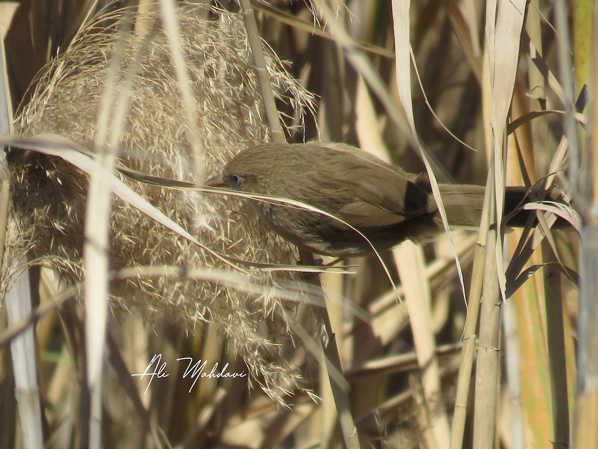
Q: What distance is the bird seen at x=349, y=196 from the camera at? Round it.
A: 39 centimetres.
Q: What's the depth to the surface at x=164, y=343? Round it.
A: 42 centimetres.
Q: How distant is the surface at x=164, y=343 from the bird seen at x=349, y=196? Round it.
A: 10 centimetres.
Q: Distance of the surface at x=438, y=32 from the lens? Round it.
A: 46 centimetres.
Q: What distance separates the surface at x=202, y=106 from the camera? Round it.
A: 34 centimetres.
